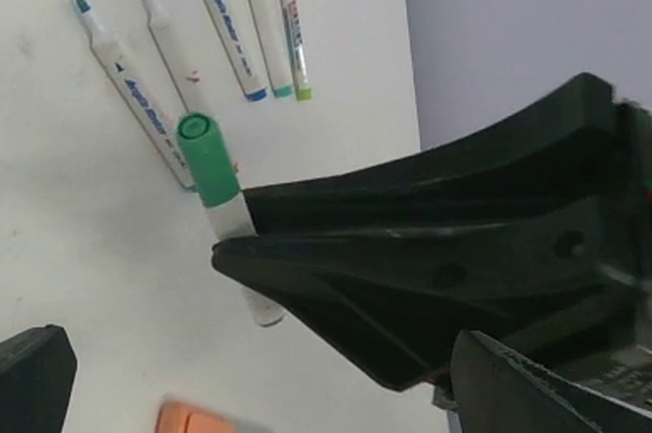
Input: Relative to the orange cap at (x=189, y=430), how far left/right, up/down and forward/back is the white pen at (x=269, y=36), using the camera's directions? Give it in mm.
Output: right by 38 mm, up by 226 mm, forward by 94 mm
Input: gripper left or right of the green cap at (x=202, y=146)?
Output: right
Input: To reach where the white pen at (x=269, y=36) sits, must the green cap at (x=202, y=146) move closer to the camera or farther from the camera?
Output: farther
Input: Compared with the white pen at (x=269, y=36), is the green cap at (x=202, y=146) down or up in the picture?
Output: down
